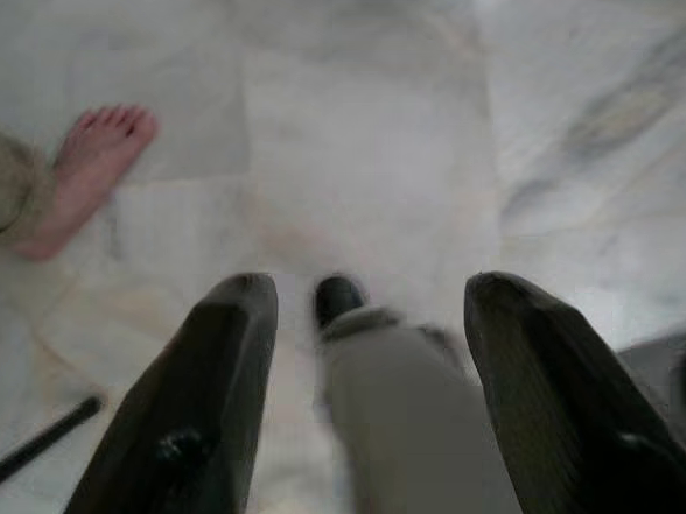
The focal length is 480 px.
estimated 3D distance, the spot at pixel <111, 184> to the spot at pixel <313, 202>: 255 millimeters.
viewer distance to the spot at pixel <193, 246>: 614 millimeters.
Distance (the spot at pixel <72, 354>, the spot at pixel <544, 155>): 673 millimeters.
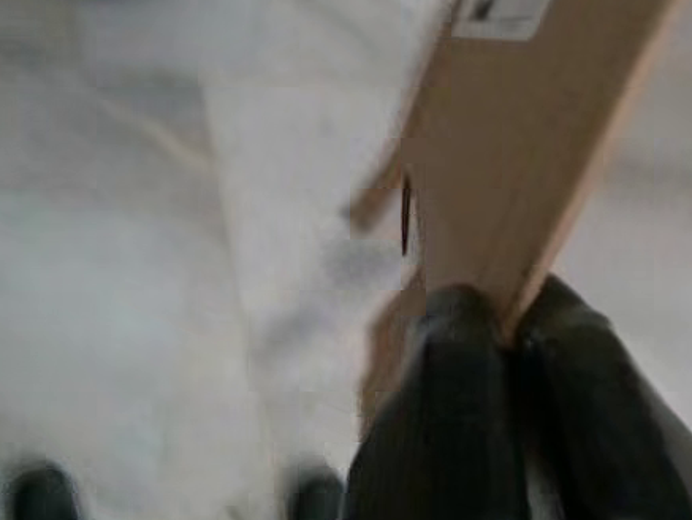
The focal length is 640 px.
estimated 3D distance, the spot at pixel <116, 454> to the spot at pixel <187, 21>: 472 millimeters.
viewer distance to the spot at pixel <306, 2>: 721 millimeters.
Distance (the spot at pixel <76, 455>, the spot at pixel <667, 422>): 691 millimeters.
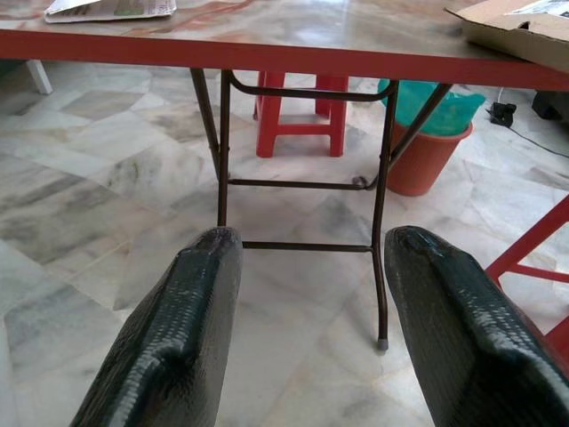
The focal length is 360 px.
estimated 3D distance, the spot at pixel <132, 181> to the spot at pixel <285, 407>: 832 millimeters.
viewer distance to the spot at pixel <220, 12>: 276 millimeters.
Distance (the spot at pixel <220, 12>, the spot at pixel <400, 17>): 149 millimeters.
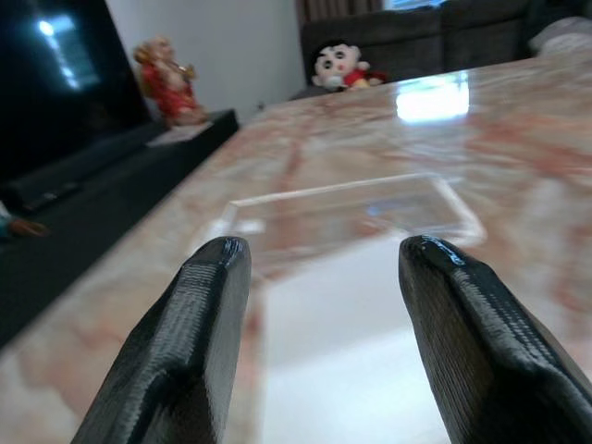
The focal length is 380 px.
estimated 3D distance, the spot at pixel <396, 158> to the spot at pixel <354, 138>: 132 millimeters.
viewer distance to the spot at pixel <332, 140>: 566 millimeters.
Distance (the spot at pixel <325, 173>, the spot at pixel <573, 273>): 269 millimeters.
